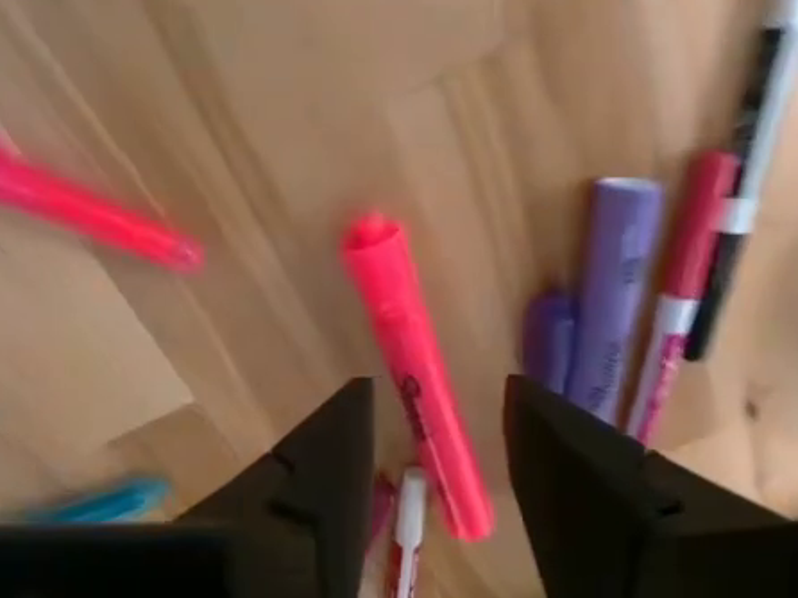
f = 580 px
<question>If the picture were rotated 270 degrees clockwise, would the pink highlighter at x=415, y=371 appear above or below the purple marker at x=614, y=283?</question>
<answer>below</answer>
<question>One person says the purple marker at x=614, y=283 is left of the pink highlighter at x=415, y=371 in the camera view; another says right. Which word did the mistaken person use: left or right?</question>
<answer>left</answer>
